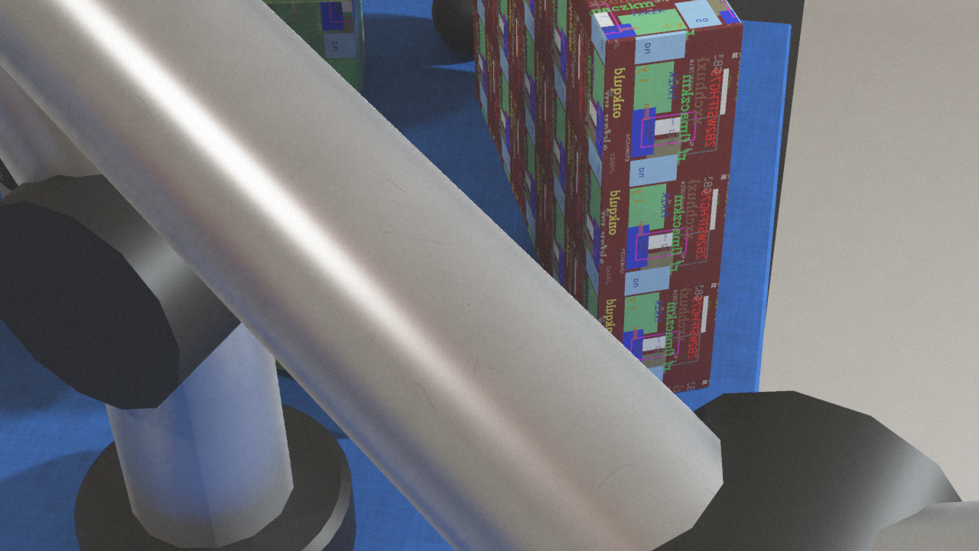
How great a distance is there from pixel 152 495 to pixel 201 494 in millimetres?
22

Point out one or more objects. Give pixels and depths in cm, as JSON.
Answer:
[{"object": "box", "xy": [620, 158], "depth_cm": 63.7}]

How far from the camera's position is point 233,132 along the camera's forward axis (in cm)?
39.9

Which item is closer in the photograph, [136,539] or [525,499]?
[525,499]

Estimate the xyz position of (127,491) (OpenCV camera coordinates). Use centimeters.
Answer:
(-15.2, 9.1, 64.5)

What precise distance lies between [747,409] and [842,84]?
2.136m

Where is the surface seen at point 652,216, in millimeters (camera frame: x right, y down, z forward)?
(70, -25, 660)

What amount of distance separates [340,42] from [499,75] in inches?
4.30

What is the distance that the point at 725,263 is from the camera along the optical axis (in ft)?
2.648

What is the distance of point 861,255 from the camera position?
2.103 metres

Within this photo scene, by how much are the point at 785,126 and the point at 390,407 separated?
0.916m

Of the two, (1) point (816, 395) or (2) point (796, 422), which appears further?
(1) point (816, 395)

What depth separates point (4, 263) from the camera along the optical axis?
1.747 ft

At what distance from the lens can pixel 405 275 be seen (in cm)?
38.0

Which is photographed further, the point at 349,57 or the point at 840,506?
the point at 349,57

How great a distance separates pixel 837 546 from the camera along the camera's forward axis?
34.6 cm

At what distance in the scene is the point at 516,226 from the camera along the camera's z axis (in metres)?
0.836

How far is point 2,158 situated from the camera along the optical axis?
0.525 metres
